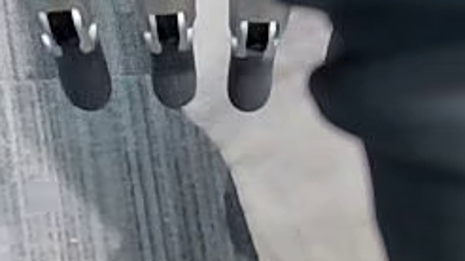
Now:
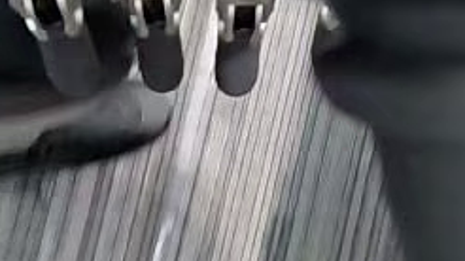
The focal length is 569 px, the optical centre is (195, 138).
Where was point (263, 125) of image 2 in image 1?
[44, 209]
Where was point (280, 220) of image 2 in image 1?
out of view
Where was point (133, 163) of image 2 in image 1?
out of view
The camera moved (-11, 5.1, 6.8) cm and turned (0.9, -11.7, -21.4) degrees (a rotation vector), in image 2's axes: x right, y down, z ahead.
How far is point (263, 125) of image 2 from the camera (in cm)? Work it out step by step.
Match in image 1: (44, 209)
Lens distortion: small
With the camera's turn undone = (44, 209) rotated by (-0.9, 11.7, 21.4) degrees = (144, 178)
Shift in x = 144 - 263 = -119 px
Pixels from centre = 144 - 195 = -51 px
Depth = (focal length × move right - pixels from centre × move ahead) / shift = (569 × (-11) - (-51) × 6.8) / (-119) = (-6259 - (-346.8)) / (-119) = -5912.2 / (-119) = 49.7 cm
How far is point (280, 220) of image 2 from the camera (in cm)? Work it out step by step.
Match in image 1: out of view, so can't triangulate
Depth by eye ≈ 49.9 cm
